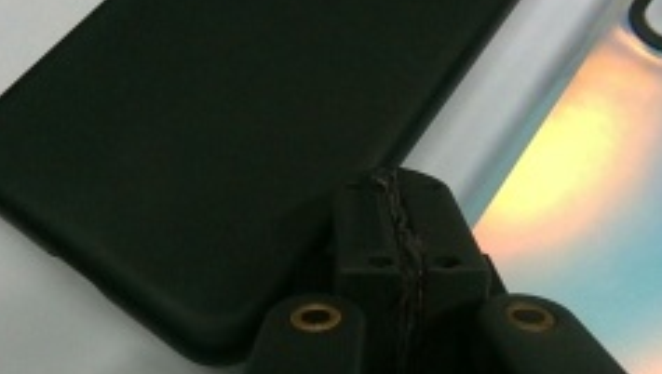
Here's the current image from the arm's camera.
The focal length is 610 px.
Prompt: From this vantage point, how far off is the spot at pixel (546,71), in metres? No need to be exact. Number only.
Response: 0.14

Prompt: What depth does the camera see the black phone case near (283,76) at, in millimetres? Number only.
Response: 128

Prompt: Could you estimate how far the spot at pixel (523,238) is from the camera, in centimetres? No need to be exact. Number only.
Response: 12

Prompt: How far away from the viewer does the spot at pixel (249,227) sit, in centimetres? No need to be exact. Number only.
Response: 11

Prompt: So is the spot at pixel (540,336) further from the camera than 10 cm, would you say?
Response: no

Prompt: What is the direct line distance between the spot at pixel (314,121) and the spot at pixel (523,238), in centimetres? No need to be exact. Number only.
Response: 5

